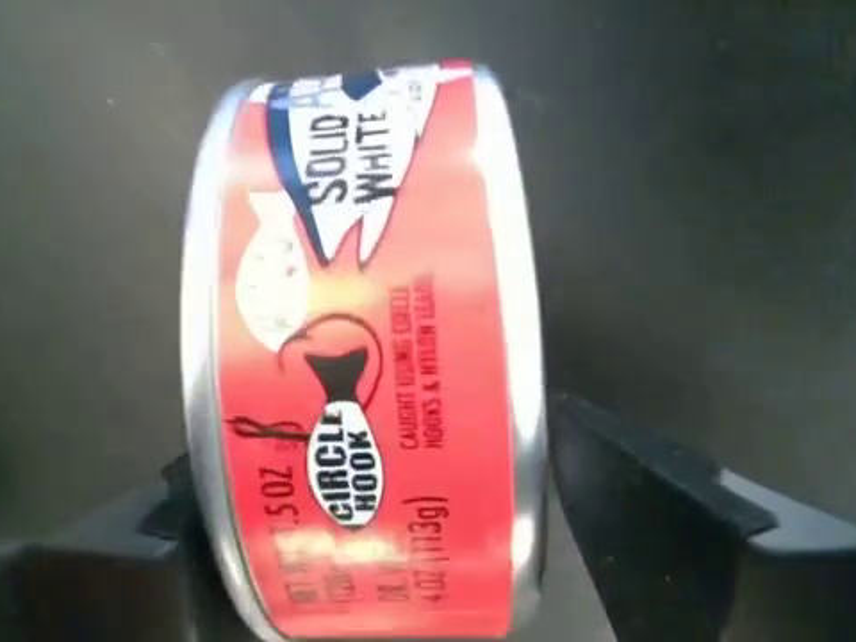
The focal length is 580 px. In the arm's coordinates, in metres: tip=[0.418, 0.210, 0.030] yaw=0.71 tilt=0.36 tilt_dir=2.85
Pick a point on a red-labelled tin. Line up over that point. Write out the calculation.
Red-labelled tin: at (364, 321)
Going straight down, the gripper lands at: (431, 421)
Gap right in the picture ≈ -0.003 m
Gap up in the picture ≈ 0.021 m
Picture right, in the arm's axes = (cos(yaw), sin(yaw)) = (cos(0.71), sin(0.71)) = (0.758, 0.652)
Picture up, in the arm's axes = (-sin(yaw), cos(yaw)) = (-0.652, 0.758)
Move = gap right × picture right + gap up × picture up = -0.003 × (0.758, 0.652) + 0.021 × (-0.652, 0.758) = (-0.016, 0.014) m
Target = tip + move = (0.418, 0.210) + (-0.016, 0.014) = (0.402, 0.224) m
Distance to move = √((-0.016)² + 0.014²) = 0.021 m
Already lined up (within 0.02 m)? 0.021 ≥ 0.02, so no
